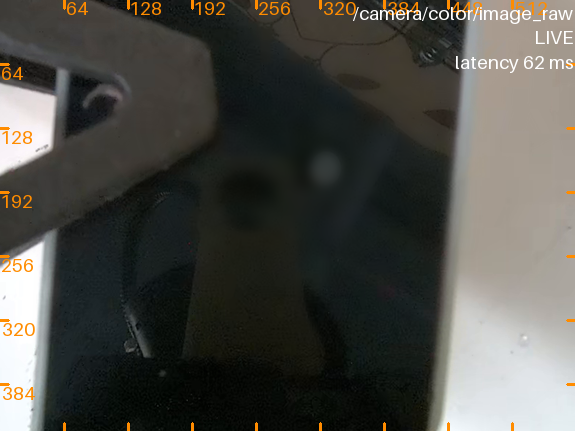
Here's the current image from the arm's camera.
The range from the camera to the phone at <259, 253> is 3.5 inches.
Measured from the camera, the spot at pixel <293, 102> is 3.5 inches away.
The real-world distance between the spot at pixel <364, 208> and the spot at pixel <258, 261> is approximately 0.8 inches.
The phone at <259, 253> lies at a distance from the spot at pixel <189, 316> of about 0.7 inches.
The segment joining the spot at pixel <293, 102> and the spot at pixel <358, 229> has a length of 1.0 inches.
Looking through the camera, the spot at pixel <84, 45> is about 3.0 inches away.
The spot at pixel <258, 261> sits 3.5 inches from the camera.
